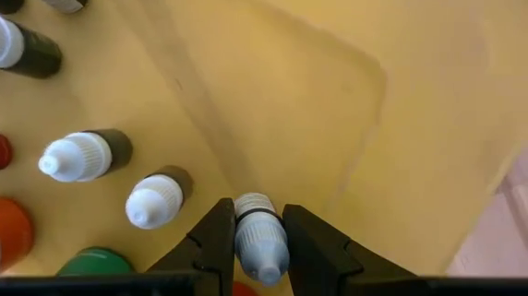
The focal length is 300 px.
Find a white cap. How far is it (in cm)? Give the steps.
Pixel: (83, 157)
Opposite edges: (41, 156), (113, 156)
Apparent span = 113 − 41 = 72 px
Physical span ≈ 2.5 cm
Depth = focal length × physical span / apparent span = 300 × 2.5 / 72 = 10.4 cm
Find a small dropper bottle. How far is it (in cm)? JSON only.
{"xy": [258, 244], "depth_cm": 8.7}
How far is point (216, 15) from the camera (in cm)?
13.1
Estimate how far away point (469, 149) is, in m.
0.137
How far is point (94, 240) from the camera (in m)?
0.143
